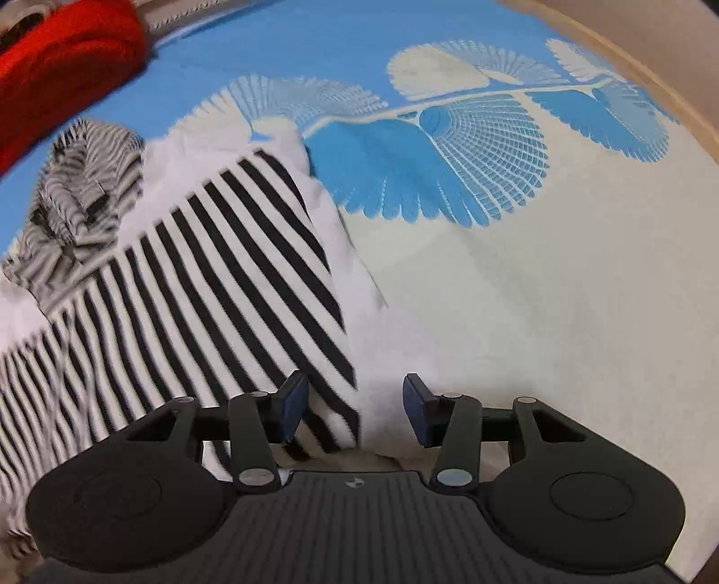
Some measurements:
What's the camera's distance to the spot at (x=597, y=323)?
Answer:
Roughly 18.4cm.
What distance separates the spot at (x=558, y=50) from the camera?
Answer:
Its depth is about 37.5cm.
Give a pixel on the blue-and-cream patterned desk, and its distance along the optical axis in centimeters. If something is missing from the image, reply 'unknown'.
Answer:
(x=562, y=279), 19.9cm
